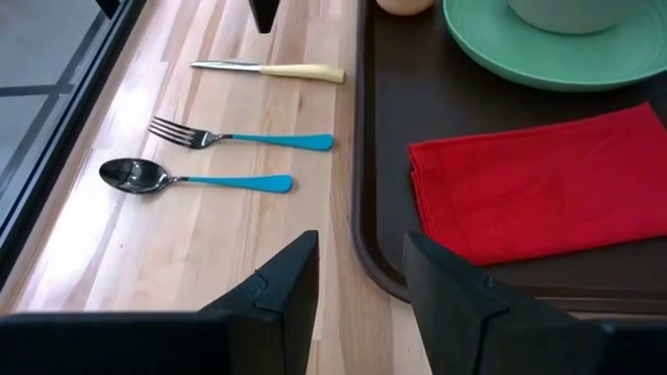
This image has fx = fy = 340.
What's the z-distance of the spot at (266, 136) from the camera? 14.4 inches
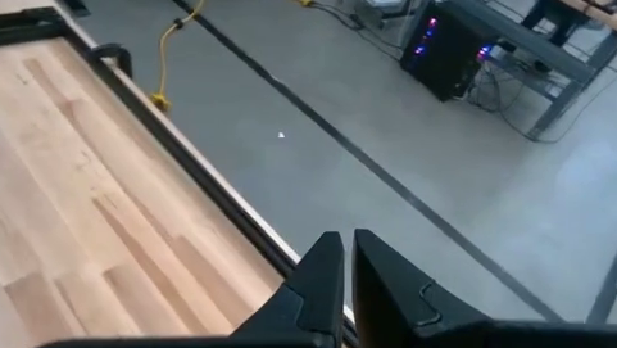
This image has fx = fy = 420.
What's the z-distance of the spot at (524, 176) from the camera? 94.2 inches
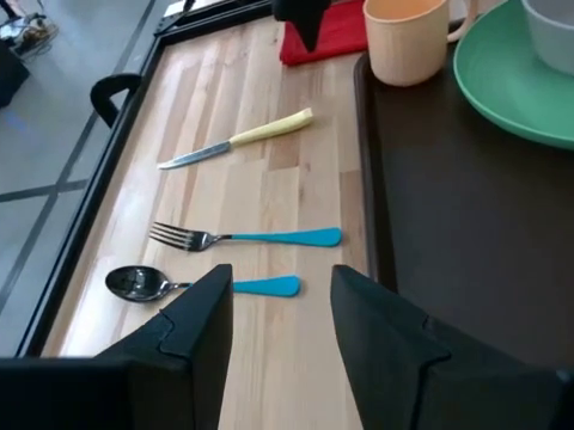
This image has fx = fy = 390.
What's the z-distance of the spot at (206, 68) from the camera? 25.0 inches
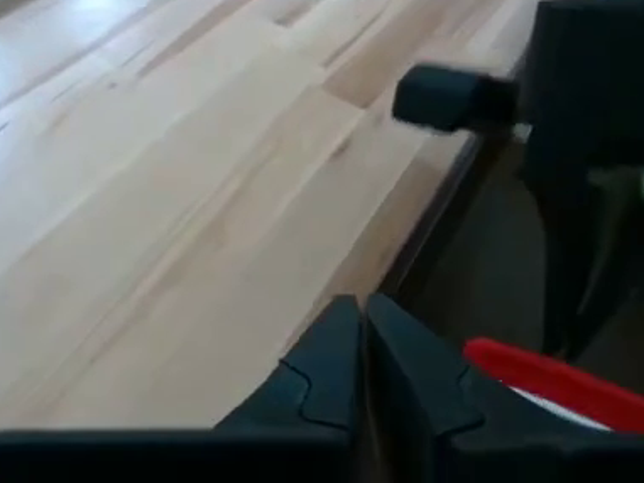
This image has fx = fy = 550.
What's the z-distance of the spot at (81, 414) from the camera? 8.9 inches
